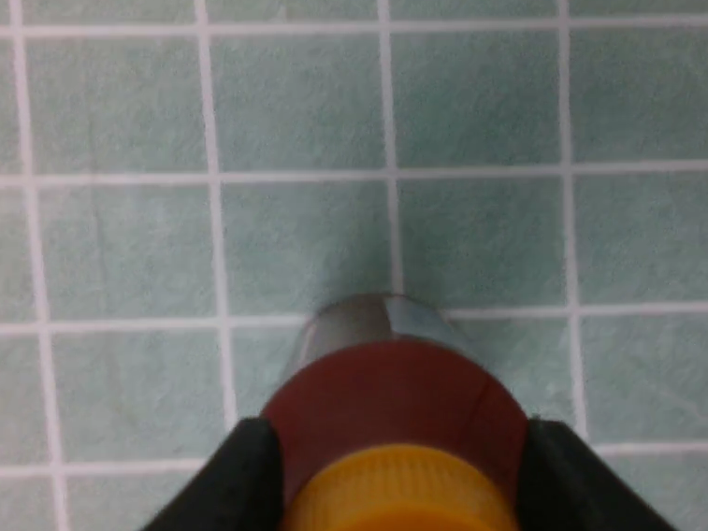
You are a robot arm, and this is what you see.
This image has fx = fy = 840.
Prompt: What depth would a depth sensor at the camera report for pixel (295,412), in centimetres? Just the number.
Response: 11.4

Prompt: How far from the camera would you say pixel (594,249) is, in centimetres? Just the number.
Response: 22.7

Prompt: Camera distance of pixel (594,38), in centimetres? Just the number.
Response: 22.5

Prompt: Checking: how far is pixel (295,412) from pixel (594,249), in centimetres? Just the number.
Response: 13.7

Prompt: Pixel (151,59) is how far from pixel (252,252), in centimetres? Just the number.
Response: 5.7

